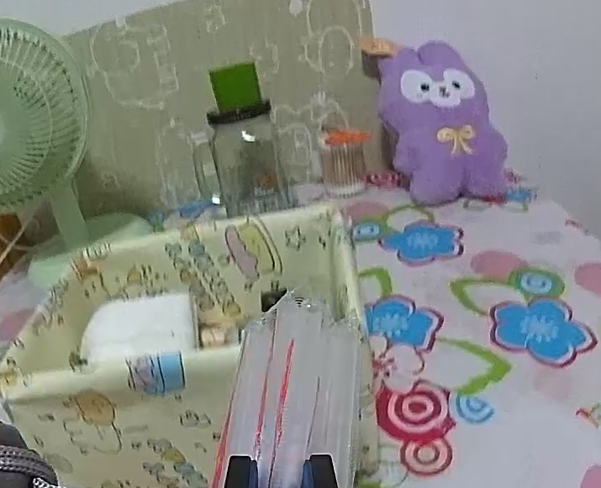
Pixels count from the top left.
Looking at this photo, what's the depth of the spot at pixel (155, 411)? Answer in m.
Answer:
Approximately 0.231 m.
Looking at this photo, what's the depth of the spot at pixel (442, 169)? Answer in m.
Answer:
Approximately 0.562 m.
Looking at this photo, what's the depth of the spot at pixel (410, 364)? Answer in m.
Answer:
Approximately 0.336 m.
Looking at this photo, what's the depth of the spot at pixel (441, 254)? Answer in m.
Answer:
Approximately 0.469 m.
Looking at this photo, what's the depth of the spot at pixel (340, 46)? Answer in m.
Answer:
Approximately 0.648 m.
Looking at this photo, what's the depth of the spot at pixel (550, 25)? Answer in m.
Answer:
Approximately 0.632 m.
